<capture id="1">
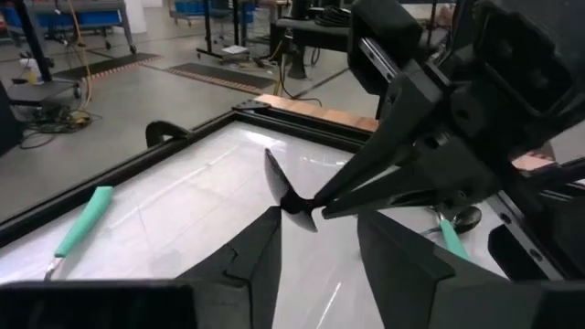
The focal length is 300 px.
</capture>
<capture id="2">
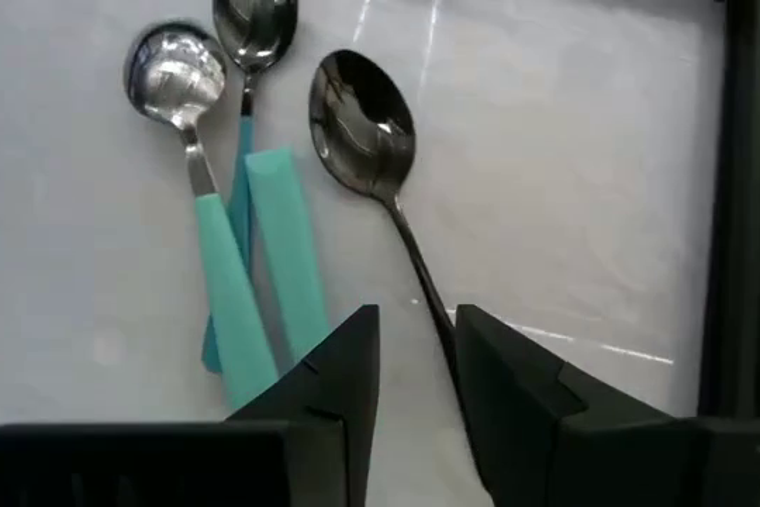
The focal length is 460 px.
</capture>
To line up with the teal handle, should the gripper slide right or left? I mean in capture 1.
left
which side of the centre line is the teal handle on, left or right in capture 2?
left
